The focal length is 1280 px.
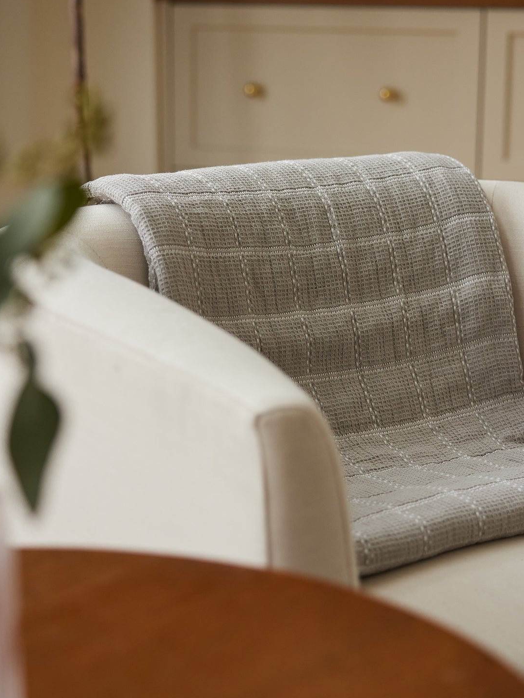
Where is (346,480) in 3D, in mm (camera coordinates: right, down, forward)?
(92, 143, 1384)

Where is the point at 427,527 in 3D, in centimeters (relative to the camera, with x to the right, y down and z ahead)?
(16, 17, 121)

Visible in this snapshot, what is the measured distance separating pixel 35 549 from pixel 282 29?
84.5 inches

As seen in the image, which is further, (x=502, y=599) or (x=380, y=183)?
(x=380, y=183)

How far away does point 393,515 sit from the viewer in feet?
4.04

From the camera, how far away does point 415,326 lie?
1558 mm

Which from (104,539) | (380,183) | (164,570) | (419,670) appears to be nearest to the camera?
(419,670)

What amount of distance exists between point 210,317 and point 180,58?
1.61 m

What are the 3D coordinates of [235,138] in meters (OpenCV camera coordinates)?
(-0.06, -0.48, 2.93)

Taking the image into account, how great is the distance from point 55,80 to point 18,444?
102 inches

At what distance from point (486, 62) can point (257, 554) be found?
2.00 m

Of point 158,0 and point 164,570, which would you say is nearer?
point 164,570

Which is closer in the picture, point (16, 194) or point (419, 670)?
point (419, 670)

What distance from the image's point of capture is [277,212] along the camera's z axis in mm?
1511

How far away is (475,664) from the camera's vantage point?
0.73m

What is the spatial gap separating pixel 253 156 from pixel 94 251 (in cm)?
157

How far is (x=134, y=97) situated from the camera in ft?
9.60

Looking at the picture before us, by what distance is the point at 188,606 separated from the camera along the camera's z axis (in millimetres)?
806

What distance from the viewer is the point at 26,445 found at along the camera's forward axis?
0.59 m

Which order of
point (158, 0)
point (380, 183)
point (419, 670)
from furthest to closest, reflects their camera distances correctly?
point (158, 0), point (380, 183), point (419, 670)

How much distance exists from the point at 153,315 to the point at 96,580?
347 mm

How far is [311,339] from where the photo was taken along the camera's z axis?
4.86ft

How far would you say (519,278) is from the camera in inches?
65.1
